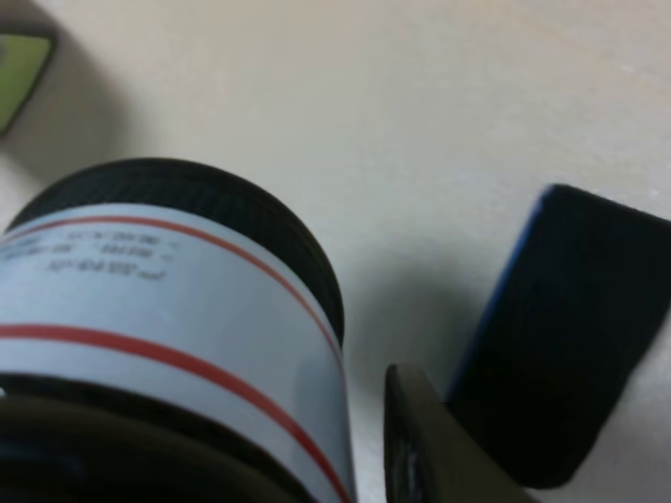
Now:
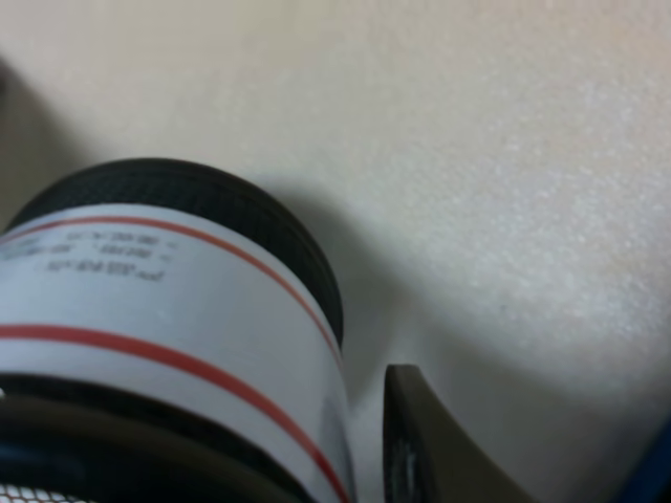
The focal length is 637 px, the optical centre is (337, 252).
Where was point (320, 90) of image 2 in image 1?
[265, 40]
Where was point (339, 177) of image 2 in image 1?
[280, 99]
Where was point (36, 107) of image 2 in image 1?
[82, 59]
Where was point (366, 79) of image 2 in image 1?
[294, 31]
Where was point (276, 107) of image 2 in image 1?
[238, 52]
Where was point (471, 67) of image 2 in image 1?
[359, 22]
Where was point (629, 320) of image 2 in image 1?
[473, 191]
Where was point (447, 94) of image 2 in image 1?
[346, 40]
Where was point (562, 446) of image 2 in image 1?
[438, 289]
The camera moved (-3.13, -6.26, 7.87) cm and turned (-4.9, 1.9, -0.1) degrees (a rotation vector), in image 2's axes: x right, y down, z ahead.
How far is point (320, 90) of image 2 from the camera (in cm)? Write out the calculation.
Same point in image 1: (265, 40)
Lens distortion: small
Corrected for the turn = (265, 40) rotated by (4.9, -1.9, 0.1) degrees = (241, -24)
Parallax in y = -24 - 90 = -114 px
Pixels from centre = -24 - 252 = -276 px
Depth = (focal length * move down - pixels from centre * move ahead) / parallax = (637 * (-6.26) - (-276) * 7.87) / (-114) = (-3987.62 - (-2172.12)) / (-114) = -1815.5 / (-114) = 15.9 cm
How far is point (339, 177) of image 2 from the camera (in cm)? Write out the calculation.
Same point in image 1: (280, 99)
Lens distortion: small
Corrected for the turn = (280, 99) rotated by (4.9, -1.9, 0.1) degrees = (257, 39)
Parallax in y = 39 - 177 = -138 px
Pixels from centre = 39 - 252 = -213 px
Depth = (focal length * move down - pixels from centre * move ahead) / parallax = (637 * (-6.26) - (-213) * 7.87) / (-138) = (-3987.62 - (-1676.31)) / (-138) = -2311.31 / (-138) = 16.7 cm
